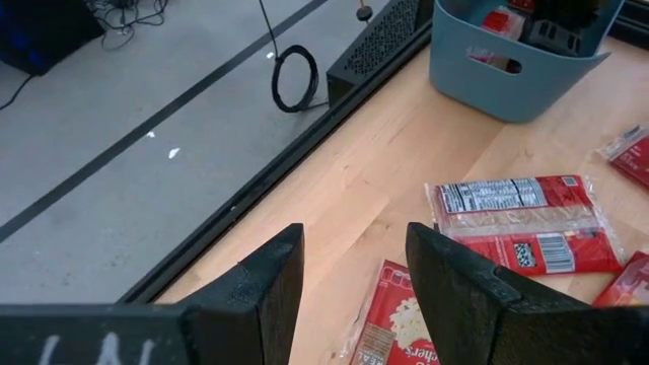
Work out how far the point at (194, 74) is from the camera's viewpoint.
[1] 63.6 inches
[2] 125.7 inches
[1]
I want to know how far the point at (293, 76) is from the camera.
[1] 95.3 inches
[2] 37.3 inches
[3] 59.6 inches
[4] 23.4 inches
[3]
Depth of the point at (418, 160) from the viewer?
[1] 25.4 inches
[2] 41.9 inches
[3] 15.4 inches
[3]
Is it the point at (38, 150) or the point at (290, 302) that's farther from the camera?
[1] the point at (38, 150)
[2] the point at (290, 302)
[1]
How far from the camera would you say the point at (112, 291) is?
[1] 28.3 inches
[2] 17.8 inches
[3] 71.1 inches
[4] 44.8 inches
[4]
